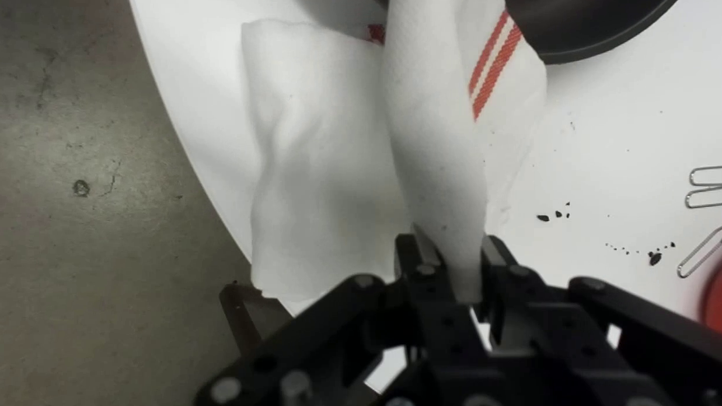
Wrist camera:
Is the camera closer to the white cloth at (433, 128) than to the surface at (103, 161)?

yes

Is the camera closer to the surface at (679, 188) than to the surface at (562, 115)?

no

Is the camera closer to the surface at (441, 382) than to the surface at (444, 298)?

yes

Is the camera closer to the surface at (289, 384) than to the surface at (275, 95)?

yes

In three-dimensional space, how far apart are the surface at (444, 298) and the white cloth at (433, 128), in millimetres?

approximately 57 mm

